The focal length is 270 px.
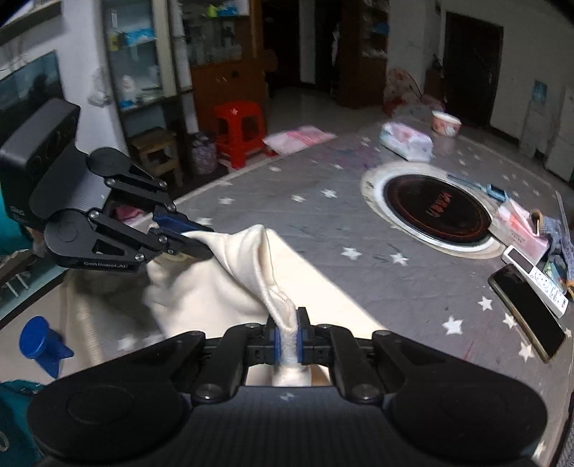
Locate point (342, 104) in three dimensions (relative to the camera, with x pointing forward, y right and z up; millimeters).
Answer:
(3413, 811, 2088)

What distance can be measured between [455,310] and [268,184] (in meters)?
0.374

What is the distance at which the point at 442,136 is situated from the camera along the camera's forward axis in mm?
742

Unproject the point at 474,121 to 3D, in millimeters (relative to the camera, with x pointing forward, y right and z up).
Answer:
(3184, 3078, 2064)

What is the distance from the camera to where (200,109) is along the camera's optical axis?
1.735m

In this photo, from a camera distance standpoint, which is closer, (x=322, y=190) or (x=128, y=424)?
(x=128, y=424)

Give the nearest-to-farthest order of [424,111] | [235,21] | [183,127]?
1. [183,127]
2. [235,21]
3. [424,111]

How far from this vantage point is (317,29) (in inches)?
132.91

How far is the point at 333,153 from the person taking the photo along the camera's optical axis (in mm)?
590

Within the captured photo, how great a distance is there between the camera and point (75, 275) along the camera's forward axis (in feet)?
1.066

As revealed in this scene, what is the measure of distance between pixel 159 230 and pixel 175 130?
160.8cm

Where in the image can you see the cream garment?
(230,273)

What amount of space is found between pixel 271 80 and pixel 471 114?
3.437m

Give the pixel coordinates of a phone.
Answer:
(526,311)

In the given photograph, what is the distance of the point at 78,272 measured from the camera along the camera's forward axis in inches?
12.95

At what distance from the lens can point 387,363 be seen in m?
0.071

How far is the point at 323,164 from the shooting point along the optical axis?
1.781 feet

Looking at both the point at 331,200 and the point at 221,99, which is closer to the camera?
the point at 331,200

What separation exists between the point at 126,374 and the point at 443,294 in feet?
1.110

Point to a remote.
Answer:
[535, 275]
